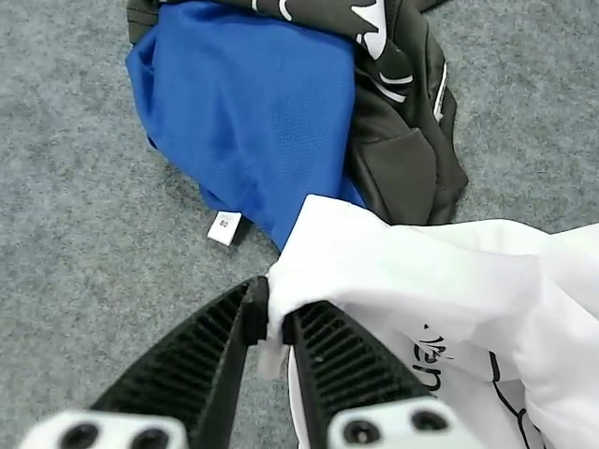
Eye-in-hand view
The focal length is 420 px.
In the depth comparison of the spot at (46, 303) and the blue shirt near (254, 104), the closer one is the blue shirt near (254, 104).
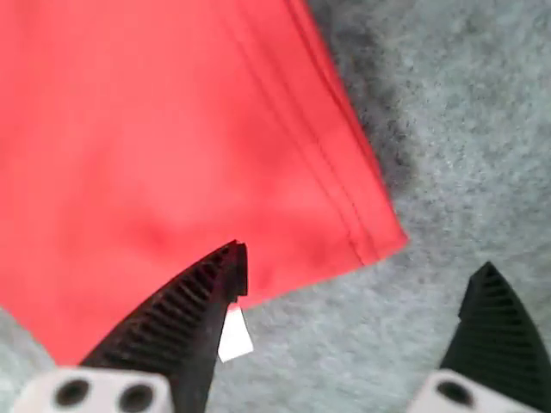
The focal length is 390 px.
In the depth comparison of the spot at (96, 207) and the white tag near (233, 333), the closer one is the spot at (96, 207).
